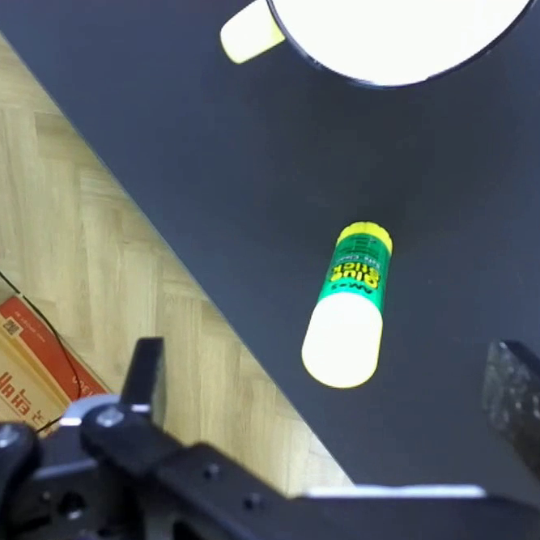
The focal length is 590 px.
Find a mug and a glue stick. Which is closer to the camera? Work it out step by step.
Mug: pixel (389, 43), depth: about 20.3 cm
Glue stick: pixel (346, 325), depth: about 24.4 cm
Compare the depths: 20.3 < 24.4
Closer to the camera: mug
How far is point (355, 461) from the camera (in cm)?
41.1
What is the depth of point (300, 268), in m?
0.351
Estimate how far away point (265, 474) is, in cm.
145.9
